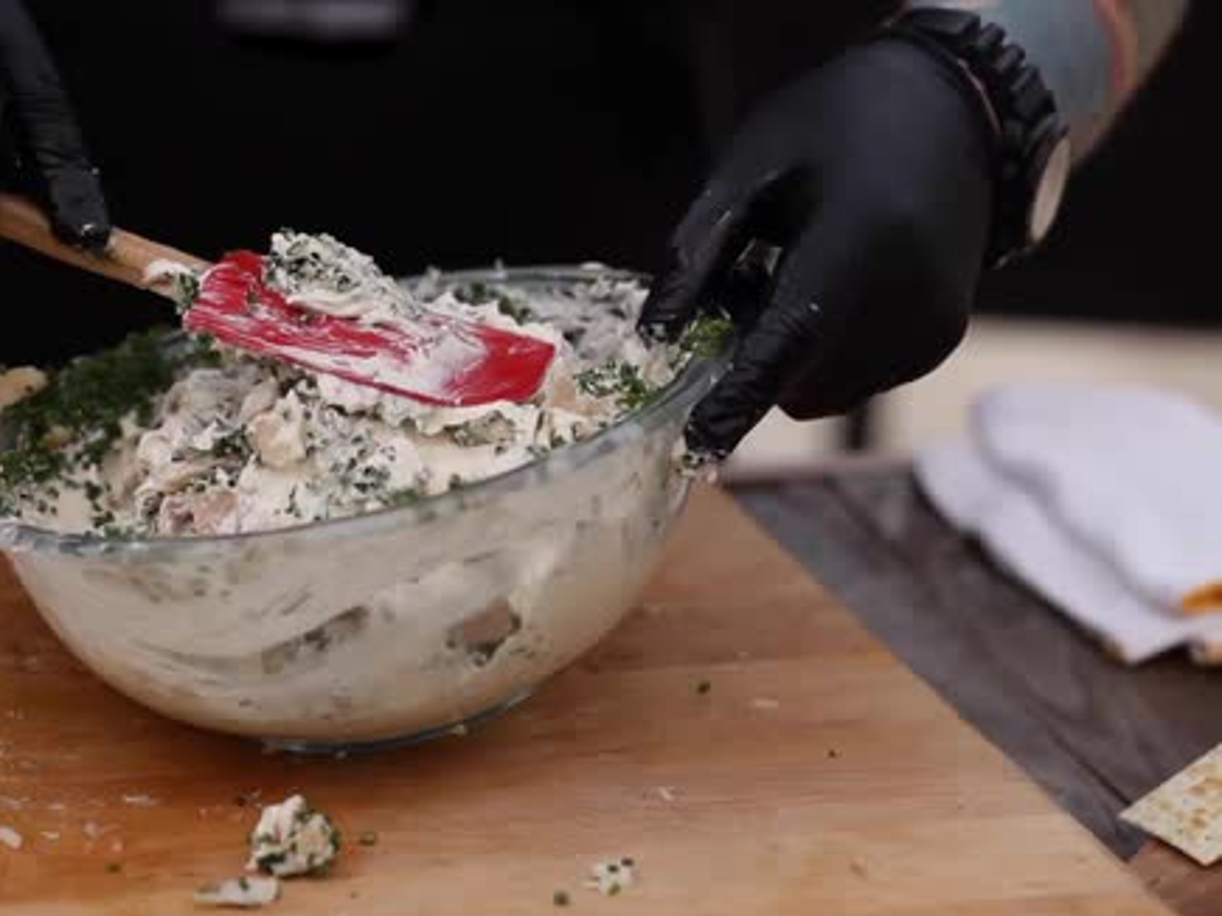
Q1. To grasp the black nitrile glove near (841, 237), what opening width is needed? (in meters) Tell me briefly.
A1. Maybe 0.097 m.

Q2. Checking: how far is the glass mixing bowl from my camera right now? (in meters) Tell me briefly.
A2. Maybe 0.864 m.

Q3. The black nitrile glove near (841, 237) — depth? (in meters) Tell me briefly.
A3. It's roughly 0.944 m from the lens.

